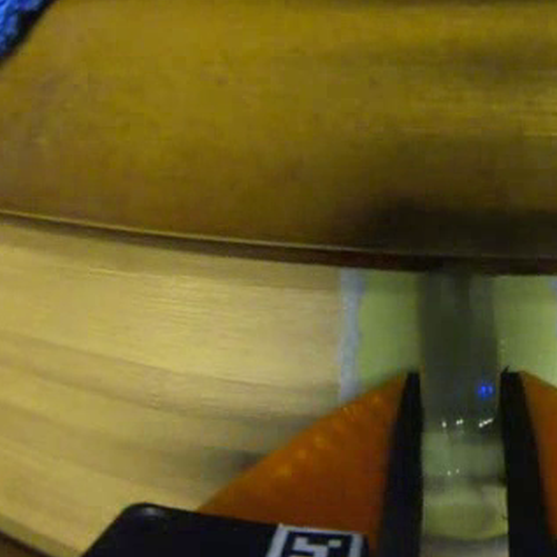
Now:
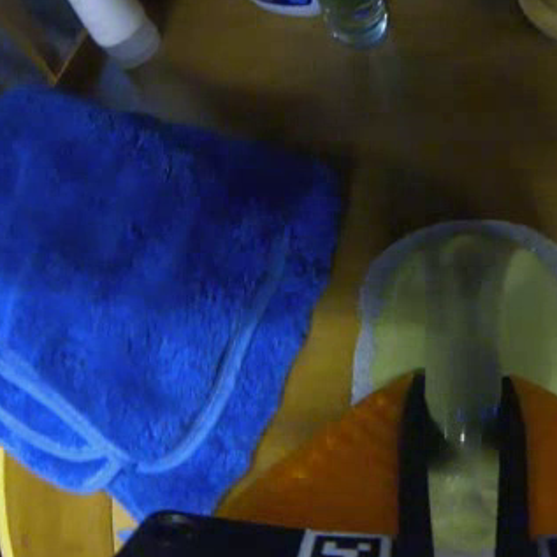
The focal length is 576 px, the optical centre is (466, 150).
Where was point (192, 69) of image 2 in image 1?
out of view
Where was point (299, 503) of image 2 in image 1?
on the gripper
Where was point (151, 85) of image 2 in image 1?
out of view
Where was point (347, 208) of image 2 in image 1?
out of view
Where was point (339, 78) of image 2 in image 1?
out of view
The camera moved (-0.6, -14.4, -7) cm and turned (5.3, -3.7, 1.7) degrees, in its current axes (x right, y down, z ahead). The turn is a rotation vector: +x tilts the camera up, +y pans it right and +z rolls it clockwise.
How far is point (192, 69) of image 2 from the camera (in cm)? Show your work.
Same point in image 1: out of view, so can't triangulate
Depth ~ 29.8 cm
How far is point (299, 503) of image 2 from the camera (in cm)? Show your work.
Same point in image 1: it moves with the camera, so can't triangulate
Depth ~ 7.6 cm
